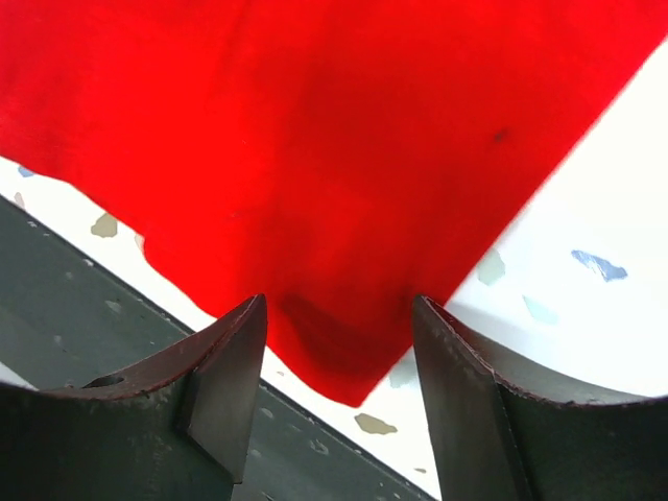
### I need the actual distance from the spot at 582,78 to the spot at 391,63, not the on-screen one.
about 5.3 cm

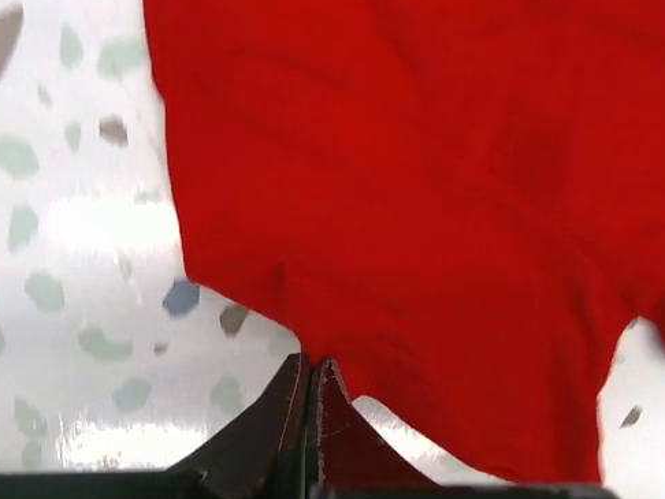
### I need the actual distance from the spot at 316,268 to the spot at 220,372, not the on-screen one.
about 5.3 cm

